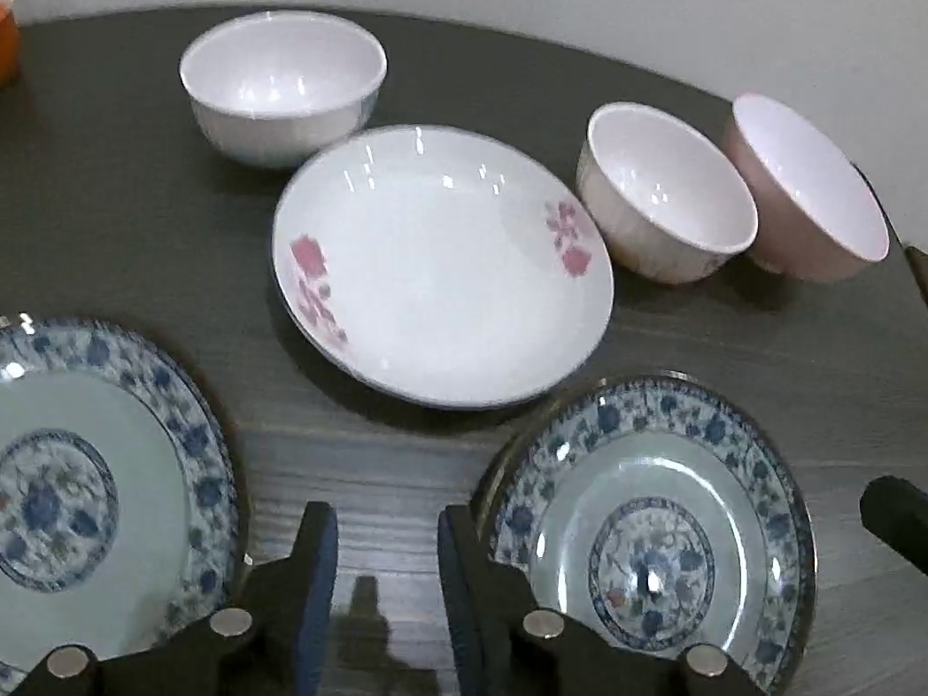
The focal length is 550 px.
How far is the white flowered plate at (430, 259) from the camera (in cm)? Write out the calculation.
Real size ≈ 17.9 cm
Opposite edges: (276, 211), (608, 322)
Size in pixels = √((608 - 276)² + (322 - 211)²) = 350 px
Depth = focal length · real size / size in pixels = 550 · 17.9 / 350 = 28.1 cm
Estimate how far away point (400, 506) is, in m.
0.239
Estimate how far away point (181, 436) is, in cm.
23.0
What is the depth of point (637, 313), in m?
0.305
